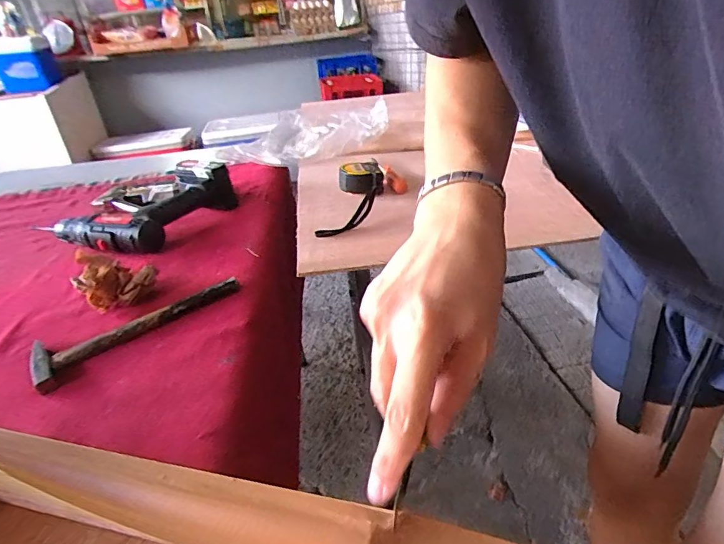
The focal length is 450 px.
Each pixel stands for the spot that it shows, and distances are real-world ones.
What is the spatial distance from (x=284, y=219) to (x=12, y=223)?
482 mm

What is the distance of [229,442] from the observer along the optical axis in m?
0.343

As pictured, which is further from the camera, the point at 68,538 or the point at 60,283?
the point at 60,283

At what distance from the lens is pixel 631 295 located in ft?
1.435

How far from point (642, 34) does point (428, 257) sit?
141mm

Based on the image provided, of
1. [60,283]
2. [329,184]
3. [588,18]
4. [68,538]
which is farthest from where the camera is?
[329,184]

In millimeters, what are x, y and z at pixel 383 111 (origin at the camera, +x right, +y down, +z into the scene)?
(52, -374, 1049)

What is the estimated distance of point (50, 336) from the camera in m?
0.476

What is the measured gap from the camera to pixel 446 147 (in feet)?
1.039

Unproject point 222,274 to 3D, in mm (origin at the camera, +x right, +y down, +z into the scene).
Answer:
(-175, 3, 568)

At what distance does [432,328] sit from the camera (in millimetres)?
219

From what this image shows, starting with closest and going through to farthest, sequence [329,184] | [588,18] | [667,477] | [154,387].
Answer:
1. [588,18]
2. [154,387]
3. [667,477]
4. [329,184]

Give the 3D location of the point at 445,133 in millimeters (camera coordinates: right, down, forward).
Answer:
(61, -101, 325)

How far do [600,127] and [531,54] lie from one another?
6.2 cm

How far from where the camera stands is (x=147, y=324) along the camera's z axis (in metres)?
0.467

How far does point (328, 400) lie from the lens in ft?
4.338

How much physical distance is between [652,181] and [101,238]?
2.119 feet

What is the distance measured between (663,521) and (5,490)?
2.224 ft

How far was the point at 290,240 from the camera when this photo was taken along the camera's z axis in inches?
29.92

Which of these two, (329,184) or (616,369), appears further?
(329,184)

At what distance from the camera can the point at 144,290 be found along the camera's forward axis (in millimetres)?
523

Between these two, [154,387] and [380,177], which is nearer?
[154,387]

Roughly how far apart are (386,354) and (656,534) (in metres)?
0.547
